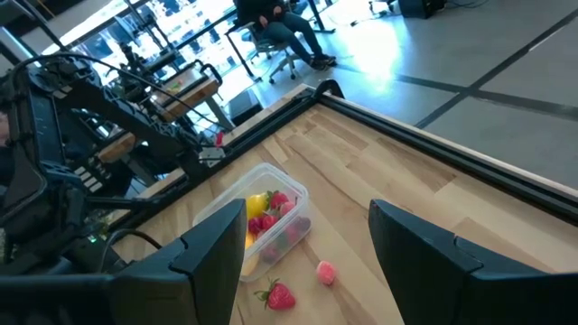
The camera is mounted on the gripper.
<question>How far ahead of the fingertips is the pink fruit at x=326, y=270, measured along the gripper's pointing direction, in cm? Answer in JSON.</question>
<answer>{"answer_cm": 20.0}</answer>
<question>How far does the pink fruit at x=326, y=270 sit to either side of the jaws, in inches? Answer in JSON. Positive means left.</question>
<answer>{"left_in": -1.5}</answer>
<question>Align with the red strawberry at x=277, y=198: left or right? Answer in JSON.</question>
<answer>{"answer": "left"}</answer>
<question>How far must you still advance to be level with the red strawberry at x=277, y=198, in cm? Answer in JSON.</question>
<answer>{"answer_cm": 34.6}</answer>
